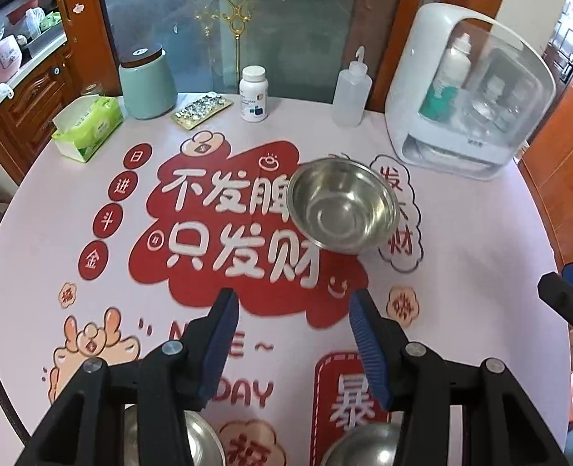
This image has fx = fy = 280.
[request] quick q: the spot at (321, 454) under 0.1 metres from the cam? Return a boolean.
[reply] False
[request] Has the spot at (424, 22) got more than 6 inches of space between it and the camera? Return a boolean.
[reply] True
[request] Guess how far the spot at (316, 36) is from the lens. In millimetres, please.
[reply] About 447 millimetres
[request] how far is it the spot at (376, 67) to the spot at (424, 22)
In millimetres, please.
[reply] About 200 millimetres
